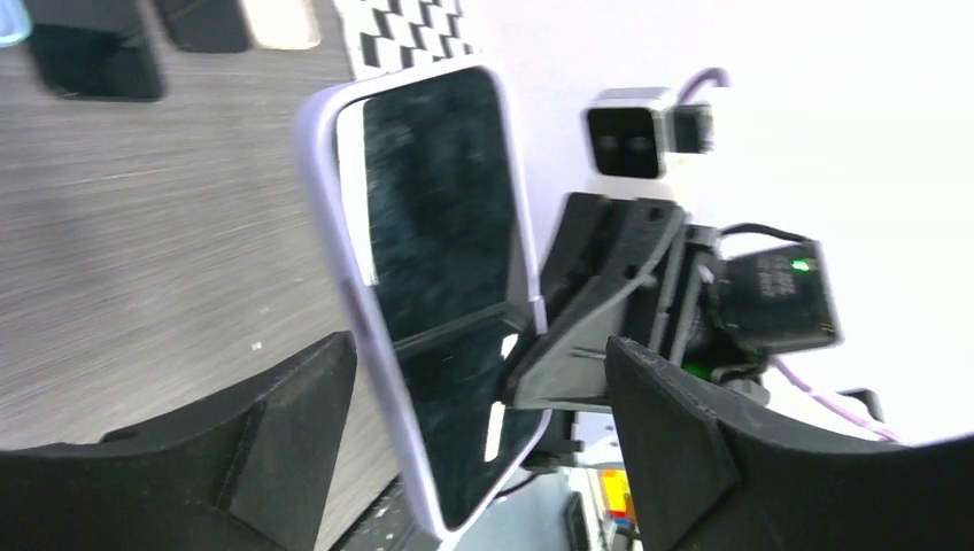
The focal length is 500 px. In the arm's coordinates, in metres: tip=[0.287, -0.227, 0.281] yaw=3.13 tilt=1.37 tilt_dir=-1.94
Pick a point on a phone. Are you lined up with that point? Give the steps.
Phone: pixel (403, 137)
Spot straight below the gripper: (448, 340)
Offset right in the picture ~ -0.041 m
Offset up in the picture ~ 0.046 m
Picture right, in the arm's axes = (cos(yaw), sin(yaw)) = (cos(3.13), sin(3.13)) = (-1.000, 0.012)
Picture up, in the arm's axes = (-sin(yaw), cos(yaw)) = (-0.012, -1.000)
Move = offset right * picture right + offset up * picture up = -0.041 * (-1.000, 0.012) + 0.046 * (-0.012, -1.000) = (0.040, -0.046) m
Target = tip + move = (0.287, -0.227) + (0.040, -0.046) = (0.327, -0.273) m
Length of the move = sqrt(0.040**2 + (-0.046)**2) = 0.061 m
Lined up (within 0.02 m)? 0.061 >= 0.02, so no
